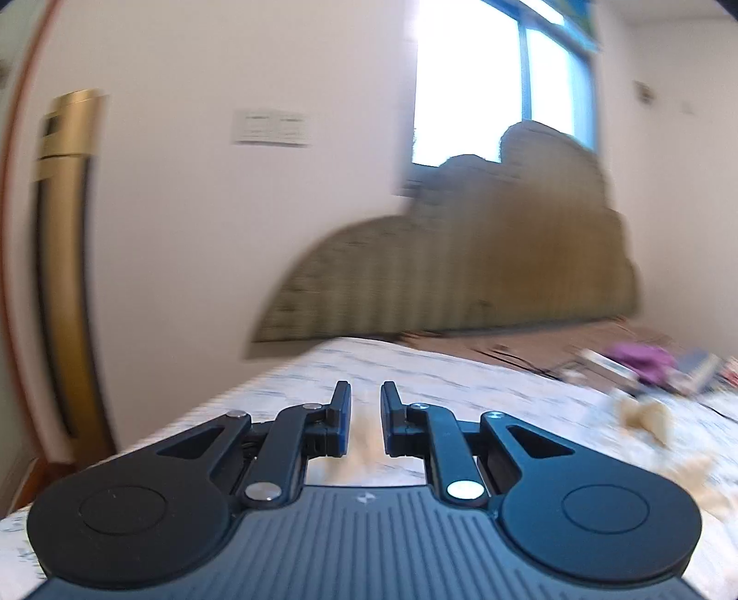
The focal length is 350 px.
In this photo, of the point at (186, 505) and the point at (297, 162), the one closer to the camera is the point at (186, 505).
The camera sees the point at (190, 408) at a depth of 0.82 metres.
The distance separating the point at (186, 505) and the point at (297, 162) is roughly 0.86 metres.
